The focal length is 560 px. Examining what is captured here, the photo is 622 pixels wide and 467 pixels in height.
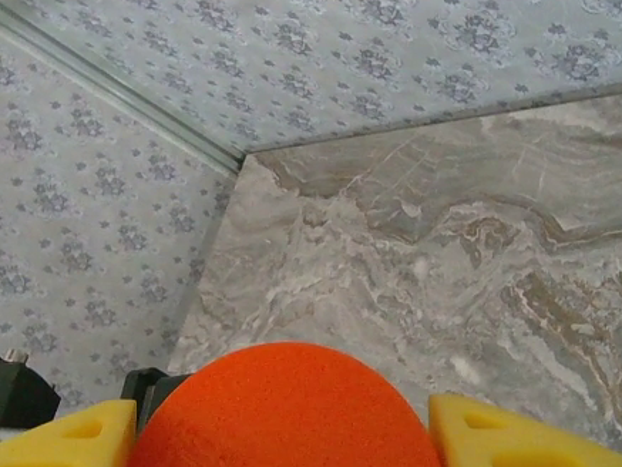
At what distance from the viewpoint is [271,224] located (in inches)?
29.14

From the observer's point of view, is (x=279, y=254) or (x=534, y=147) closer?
(x=534, y=147)

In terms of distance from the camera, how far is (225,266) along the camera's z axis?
0.771 metres

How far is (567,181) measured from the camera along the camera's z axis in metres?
0.484

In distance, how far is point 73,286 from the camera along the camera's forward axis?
0.739 meters

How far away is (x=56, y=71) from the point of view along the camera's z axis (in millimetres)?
717

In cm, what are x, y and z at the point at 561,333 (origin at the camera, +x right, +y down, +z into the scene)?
(18.9, 7.6, 43.5)

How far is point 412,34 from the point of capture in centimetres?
51.0

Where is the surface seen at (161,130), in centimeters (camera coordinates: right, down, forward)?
(-22.6, -15.6, 82.3)

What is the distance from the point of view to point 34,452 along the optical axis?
0.237 feet

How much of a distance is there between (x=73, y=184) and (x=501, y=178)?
54.3 centimetres

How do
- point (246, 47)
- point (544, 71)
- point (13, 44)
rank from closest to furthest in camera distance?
point (544, 71)
point (246, 47)
point (13, 44)

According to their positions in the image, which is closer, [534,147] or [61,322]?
[534,147]

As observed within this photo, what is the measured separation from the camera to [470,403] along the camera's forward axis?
8.9cm

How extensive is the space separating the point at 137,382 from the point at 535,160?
0.438m

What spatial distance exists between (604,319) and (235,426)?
15.97 inches

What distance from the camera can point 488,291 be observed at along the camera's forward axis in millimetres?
490

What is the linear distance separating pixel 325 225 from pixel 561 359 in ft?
1.023

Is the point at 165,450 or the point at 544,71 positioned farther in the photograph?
the point at 544,71

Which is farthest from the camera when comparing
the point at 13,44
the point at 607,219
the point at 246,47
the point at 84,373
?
the point at 84,373

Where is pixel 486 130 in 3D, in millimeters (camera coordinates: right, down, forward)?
(174, -103, 563)

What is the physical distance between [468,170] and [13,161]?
1.808 feet
